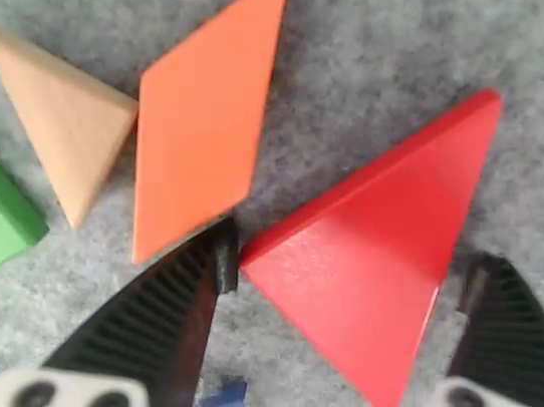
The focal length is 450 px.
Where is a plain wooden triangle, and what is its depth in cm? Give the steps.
Position in the image: (63, 121)
Edges: (25, 130), (113, 88)
Apparent span = sqrt((113 - 25)^2 + (130 - 88)^2) = 98 px
Real span ≈ 2.2 cm
Distance = focal length * real span / apparent span = 450 * 2.2 / 98 = 10.1 cm
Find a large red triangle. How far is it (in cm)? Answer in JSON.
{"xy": [379, 247], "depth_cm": 11.5}
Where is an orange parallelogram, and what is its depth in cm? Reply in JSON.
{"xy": [204, 117], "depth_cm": 10.2}
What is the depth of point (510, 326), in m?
0.091
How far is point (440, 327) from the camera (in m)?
0.132
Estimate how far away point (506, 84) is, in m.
0.102
